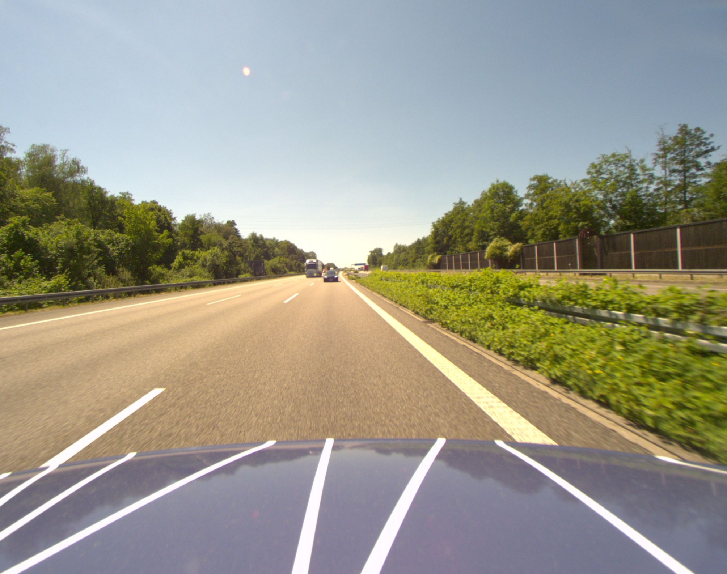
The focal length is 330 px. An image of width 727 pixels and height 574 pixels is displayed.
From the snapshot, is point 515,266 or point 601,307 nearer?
point 601,307

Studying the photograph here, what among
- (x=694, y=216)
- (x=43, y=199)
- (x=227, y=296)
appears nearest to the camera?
(x=227, y=296)

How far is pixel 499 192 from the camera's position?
51991 millimetres

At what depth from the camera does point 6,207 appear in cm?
3267

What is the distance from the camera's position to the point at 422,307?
1095cm

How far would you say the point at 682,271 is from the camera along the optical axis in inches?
1004

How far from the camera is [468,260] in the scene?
6245cm

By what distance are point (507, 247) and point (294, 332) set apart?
4496 cm

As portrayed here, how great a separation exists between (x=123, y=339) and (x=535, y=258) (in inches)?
1723

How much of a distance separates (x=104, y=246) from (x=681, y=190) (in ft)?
166

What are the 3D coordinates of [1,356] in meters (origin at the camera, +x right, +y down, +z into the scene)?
(-7.75, 1.48, 6.30)

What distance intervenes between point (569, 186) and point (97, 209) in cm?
7067

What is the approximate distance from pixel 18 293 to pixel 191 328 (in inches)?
497

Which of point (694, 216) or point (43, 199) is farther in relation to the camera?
point (43, 199)

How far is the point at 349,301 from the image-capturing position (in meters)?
16.6

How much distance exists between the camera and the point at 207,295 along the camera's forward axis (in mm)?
21890

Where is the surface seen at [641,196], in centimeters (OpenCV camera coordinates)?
(2615, -867, 3420)

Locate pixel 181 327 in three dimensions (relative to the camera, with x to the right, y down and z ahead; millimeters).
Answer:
(-5547, 1223, 9437)

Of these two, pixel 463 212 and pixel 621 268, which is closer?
pixel 621 268

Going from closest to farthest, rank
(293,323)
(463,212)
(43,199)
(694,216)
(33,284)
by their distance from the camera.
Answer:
1. (293,323)
2. (33,284)
3. (694,216)
4. (43,199)
5. (463,212)

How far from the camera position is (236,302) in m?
17.2

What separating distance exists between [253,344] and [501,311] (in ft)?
19.5

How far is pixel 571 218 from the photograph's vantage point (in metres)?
36.7
